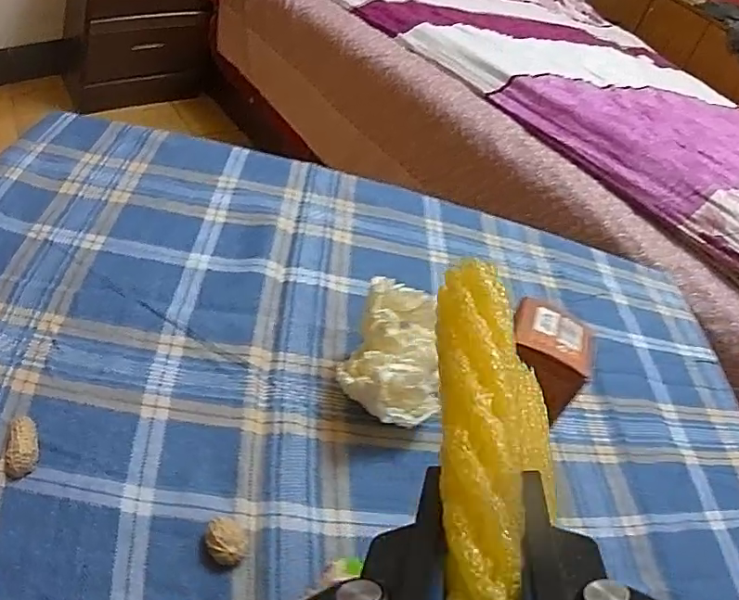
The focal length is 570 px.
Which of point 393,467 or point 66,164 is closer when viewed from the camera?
point 393,467

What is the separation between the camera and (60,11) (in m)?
1.47

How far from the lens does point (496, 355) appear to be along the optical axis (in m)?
0.11

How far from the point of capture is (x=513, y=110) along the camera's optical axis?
3.119 ft

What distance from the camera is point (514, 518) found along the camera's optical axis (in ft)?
0.29

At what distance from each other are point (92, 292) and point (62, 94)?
5.350 feet

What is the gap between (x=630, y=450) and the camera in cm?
29.9

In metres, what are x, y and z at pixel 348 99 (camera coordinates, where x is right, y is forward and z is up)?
(-0.056, 1.144, 0.416)

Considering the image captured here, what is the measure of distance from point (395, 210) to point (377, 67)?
2.507ft

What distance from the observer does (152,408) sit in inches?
9.66

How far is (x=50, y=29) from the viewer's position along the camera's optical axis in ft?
4.89

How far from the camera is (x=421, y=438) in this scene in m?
0.27

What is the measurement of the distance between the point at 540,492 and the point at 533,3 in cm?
222.4

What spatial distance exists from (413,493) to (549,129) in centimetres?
81.4

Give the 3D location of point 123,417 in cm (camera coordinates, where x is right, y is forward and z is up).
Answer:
(-11.2, 23.7, -5.0)

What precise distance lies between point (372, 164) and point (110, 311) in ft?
2.96

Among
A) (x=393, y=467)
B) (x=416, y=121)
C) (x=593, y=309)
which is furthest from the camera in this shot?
(x=416, y=121)

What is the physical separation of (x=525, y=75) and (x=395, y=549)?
107.7 centimetres

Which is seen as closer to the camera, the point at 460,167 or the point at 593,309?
the point at 593,309

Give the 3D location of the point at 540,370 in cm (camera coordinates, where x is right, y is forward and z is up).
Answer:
(8.3, 26.8, -3.4)

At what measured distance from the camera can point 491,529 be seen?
8.7 centimetres

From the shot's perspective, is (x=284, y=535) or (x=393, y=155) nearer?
(x=284, y=535)

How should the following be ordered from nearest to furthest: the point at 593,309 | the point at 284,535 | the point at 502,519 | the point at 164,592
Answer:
the point at 502,519
the point at 164,592
the point at 284,535
the point at 593,309
